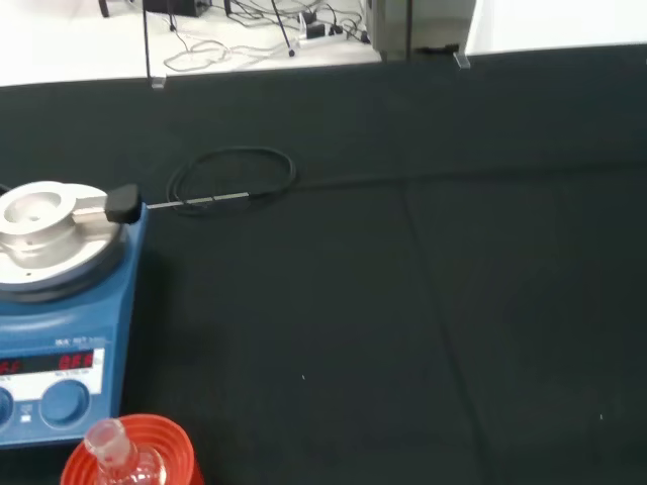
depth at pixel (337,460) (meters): 0.50
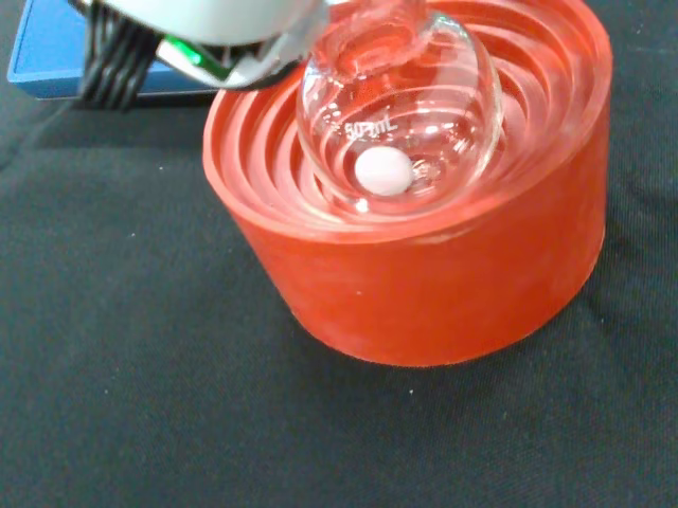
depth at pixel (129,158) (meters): 0.25
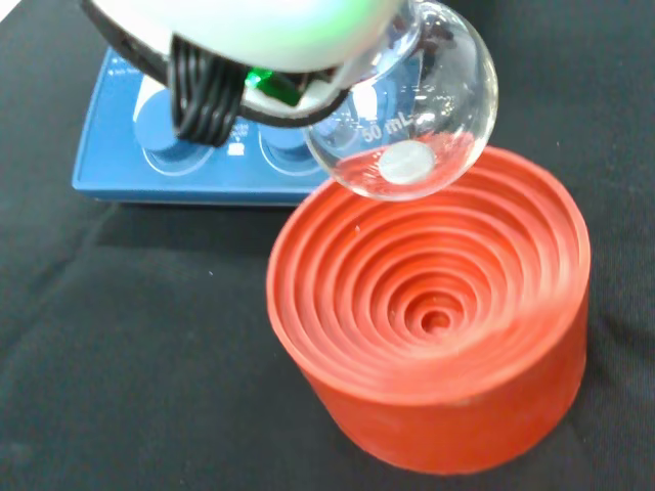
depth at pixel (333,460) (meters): 0.21
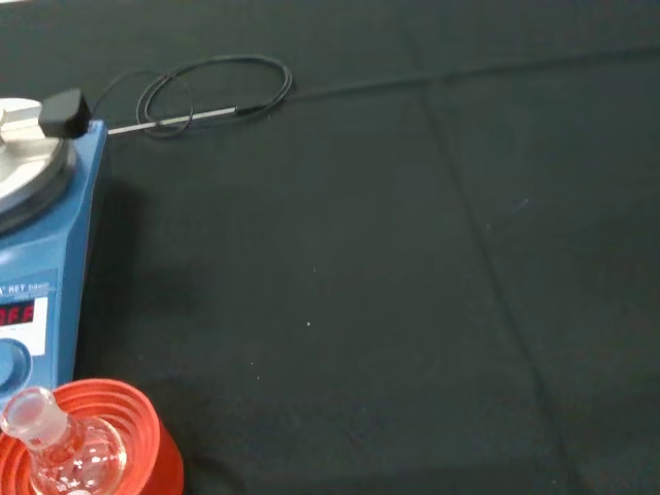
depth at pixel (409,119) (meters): 0.61
